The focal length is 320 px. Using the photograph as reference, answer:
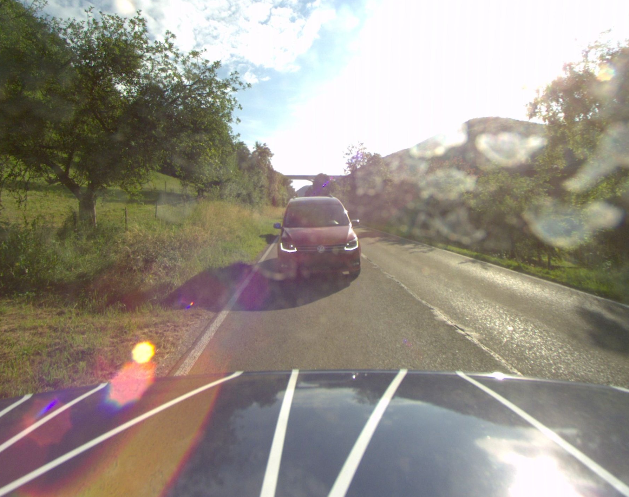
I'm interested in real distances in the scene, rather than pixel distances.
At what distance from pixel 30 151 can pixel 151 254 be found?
4490mm

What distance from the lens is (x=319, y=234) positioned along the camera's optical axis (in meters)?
7.12

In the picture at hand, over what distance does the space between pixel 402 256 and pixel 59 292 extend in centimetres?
883

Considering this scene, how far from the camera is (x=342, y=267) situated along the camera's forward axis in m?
6.54

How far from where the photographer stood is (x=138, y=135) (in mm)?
8309

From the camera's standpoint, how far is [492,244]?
15.0 m

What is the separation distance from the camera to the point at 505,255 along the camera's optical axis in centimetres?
1533

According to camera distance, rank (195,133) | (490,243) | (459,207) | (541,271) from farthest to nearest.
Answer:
1. (459,207)
2. (490,243)
3. (541,271)
4. (195,133)

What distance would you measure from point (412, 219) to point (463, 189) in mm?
7880

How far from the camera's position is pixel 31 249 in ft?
18.8

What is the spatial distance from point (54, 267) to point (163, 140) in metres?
4.10

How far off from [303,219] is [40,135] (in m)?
7.22

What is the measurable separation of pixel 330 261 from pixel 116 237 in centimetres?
687

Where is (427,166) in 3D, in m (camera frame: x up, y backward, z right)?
(5.73, -22.13, 7.75)

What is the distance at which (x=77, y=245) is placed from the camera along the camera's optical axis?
7.47 m

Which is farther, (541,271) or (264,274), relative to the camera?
(541,271)

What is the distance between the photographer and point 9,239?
216 inches

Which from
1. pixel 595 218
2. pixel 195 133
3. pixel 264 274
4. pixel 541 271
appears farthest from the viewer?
pixel 541 271

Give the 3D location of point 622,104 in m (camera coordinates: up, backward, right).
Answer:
(4.22, -9.41, 8.94)

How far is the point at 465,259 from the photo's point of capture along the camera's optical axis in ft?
32.9

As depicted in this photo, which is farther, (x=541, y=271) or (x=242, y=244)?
(x=541, y=271)

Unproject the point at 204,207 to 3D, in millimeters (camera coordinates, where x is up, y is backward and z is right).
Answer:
(2864, -21397, -7596)

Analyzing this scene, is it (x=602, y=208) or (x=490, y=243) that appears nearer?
(x=602, y=208)
